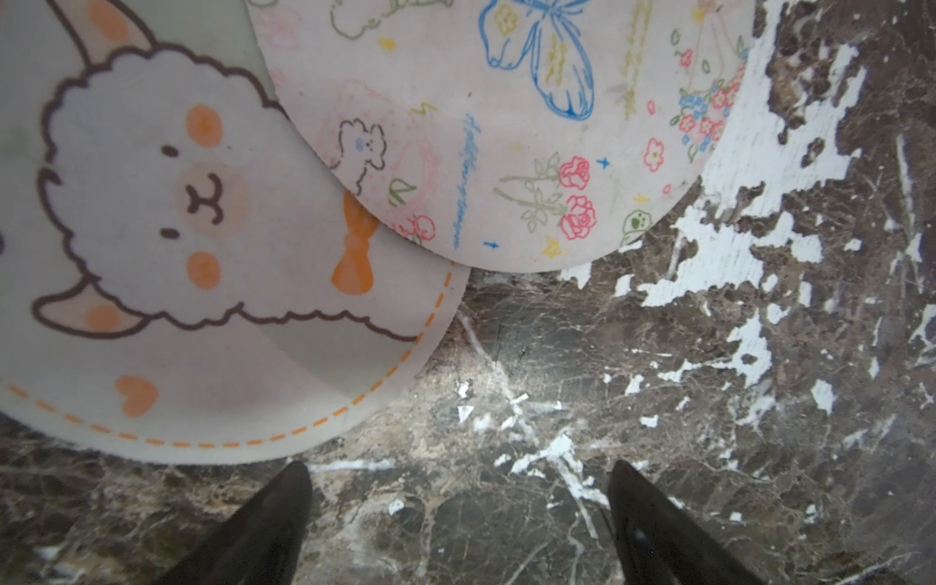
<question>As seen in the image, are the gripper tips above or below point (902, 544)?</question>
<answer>Above</answer>
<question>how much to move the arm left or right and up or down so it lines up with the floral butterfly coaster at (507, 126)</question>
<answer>Right 1.7 cm, up 8.4 cm</answer>
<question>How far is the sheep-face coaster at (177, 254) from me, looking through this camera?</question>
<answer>10.3 cm</answer>
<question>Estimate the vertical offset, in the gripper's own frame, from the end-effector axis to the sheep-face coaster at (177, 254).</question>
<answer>Up 5.1 cm</answer>
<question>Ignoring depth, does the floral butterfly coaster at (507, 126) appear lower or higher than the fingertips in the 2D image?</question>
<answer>Higher</answer>
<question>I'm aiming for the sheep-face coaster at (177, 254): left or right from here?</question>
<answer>Left</answer>
